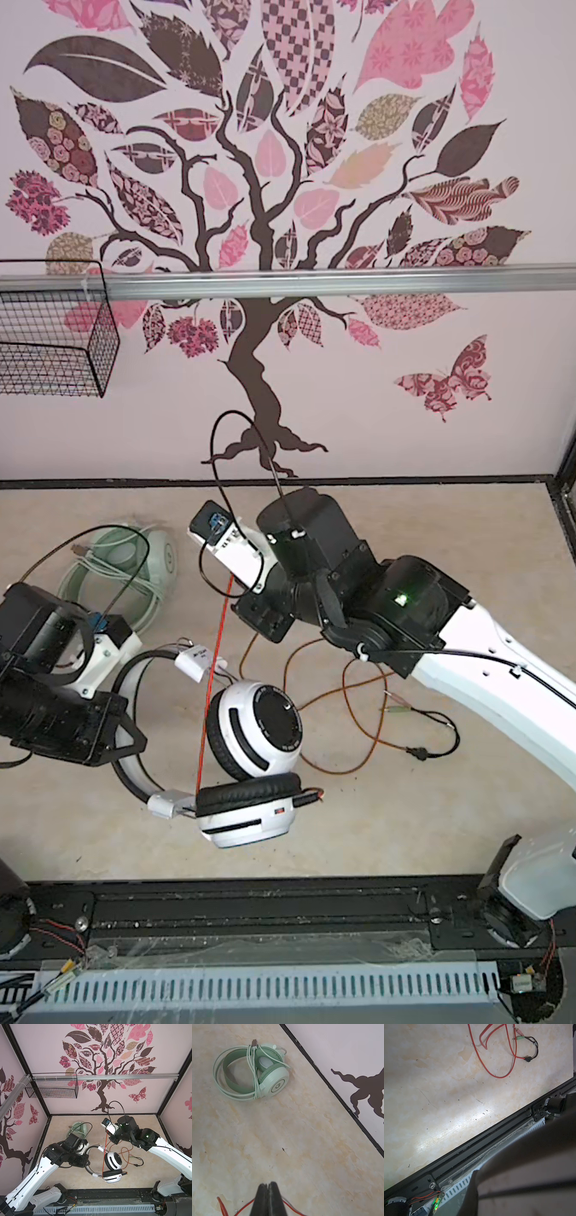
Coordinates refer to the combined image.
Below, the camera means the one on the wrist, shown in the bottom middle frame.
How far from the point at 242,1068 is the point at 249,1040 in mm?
126

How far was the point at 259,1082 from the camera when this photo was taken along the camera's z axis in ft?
1.436

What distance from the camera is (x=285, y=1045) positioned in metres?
0.620

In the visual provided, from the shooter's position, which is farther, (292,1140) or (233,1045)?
(233,1045)

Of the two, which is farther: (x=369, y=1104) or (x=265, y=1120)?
(x=369, y=1104)

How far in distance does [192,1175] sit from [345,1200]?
40.4 centimetres

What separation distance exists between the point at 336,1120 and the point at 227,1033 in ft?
1.586

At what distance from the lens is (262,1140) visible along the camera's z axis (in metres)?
0.452

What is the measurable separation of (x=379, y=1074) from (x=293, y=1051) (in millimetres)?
304

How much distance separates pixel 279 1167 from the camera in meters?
0.447

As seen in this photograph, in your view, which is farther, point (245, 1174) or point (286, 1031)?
point (286, 1031)

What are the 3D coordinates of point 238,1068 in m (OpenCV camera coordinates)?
(-0.165, -0.160, 0.500)

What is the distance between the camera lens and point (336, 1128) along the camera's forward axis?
0.566m

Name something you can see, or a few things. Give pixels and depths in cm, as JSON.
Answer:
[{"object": "mint-green headphones", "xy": [255, 1073], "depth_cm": 43.3}]

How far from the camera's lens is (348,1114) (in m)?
0.612

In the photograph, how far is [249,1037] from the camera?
56.3 centimetres

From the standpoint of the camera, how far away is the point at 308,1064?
2.054 ft

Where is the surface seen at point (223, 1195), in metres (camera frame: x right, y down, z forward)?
(-0.151, 0.160, 0.373)
